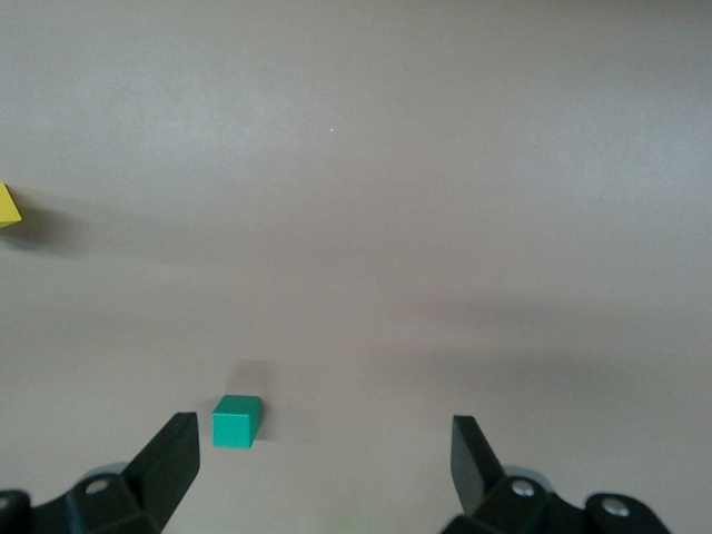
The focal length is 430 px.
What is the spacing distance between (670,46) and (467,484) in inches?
23.48

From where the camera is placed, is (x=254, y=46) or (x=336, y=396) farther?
(x=336, y=396)

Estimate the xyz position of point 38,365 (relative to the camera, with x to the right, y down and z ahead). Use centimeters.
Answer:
(-44.1, 13.3, 58.7)

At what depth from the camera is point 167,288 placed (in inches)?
22.23

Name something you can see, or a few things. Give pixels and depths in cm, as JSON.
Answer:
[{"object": "green cube", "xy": [235, 422], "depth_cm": 54.7}]

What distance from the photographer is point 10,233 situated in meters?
0.553

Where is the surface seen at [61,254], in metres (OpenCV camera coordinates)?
(-0.388, -0.019, 0.557)

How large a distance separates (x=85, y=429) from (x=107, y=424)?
0.034 metres

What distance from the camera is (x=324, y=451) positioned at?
0.608m

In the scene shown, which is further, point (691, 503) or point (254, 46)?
point (691, 503)

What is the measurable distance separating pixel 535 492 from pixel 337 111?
0.489 metres

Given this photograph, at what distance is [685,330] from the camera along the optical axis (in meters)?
0.567

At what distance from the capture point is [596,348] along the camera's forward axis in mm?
574

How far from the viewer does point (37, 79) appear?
51.7 cm

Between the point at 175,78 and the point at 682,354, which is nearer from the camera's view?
the point at 175,78

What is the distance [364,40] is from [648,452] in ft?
2.200

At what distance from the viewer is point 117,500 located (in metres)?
0.103

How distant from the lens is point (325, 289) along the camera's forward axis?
563 millimetres
